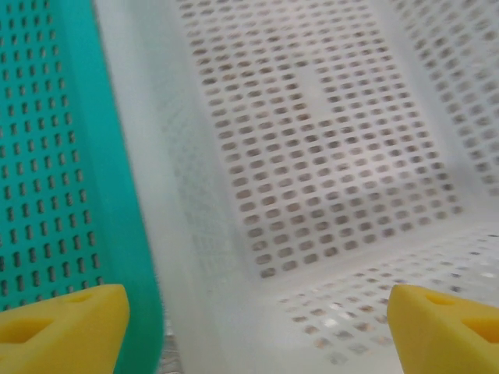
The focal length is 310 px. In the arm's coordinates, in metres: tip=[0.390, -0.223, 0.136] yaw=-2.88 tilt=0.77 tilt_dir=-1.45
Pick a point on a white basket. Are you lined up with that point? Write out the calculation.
White basket: at (313, 139)
Going straight down, the gripper lands at: (233, 294)
Offset right in the picture ≈ 0.059 m
Offset up in the picture ≈ 0.115 m
Picture right, in the arm's axes = (cos(yaw), sin(yaw)) = (cos(-2.88), sin(-2.88)) = (-0.966, -0.259)
Picture up, in the arm's axes = (-sin(yaw), cos(yaw)) = (0.259, -0.966)
Move = offset right × picture right + offset up × picture up = 0.059 × (-0.966, -0.259) + 0.115 × (0.259, -0.966) = (-0.027, -0.126) m
New position = tip + move = (0.390, -0.223) + (-0.027, -0.126) = (0.363, -0.349) m
Length of the move = √((-0.027)² + (-0.126)²) = 0.129 m
Lined up (within 0.02 m)? 0.129 ≥ 0.02, so no
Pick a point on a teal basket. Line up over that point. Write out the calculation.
Teal basket: at (73, 237)
Going straight down, the gripper lands at: (233, 294)
Offset right in the picture ≈ -0.106 m
Offset up in the picture ≈ 0.035 m
Picture right, in the arm's axes = (cos(yaw), sin(yaw)) = (cos(-2.88), sin(-2.88)) = (-0.966, -0.259)
Picture up, in the arm's axes = (-sin(yaw), cos(yaw)) = (0.259, -0.966)
Move = offset right × picture right + offset up × picture up = -0.106 × (-0.966, -0.259) + 0.035 × (0.259, -0.966) = (0.111, -0.006) m
New position = tip + move = (0.390, -0.223) + (0.111, -0.006) = (0.501, -0.229) m
Length of the move = √(0.111² + (-0.006)²) = 0.111 m
Lined up to begin with (within 0.02 m)? 0.111 ≥ 0.02, so no
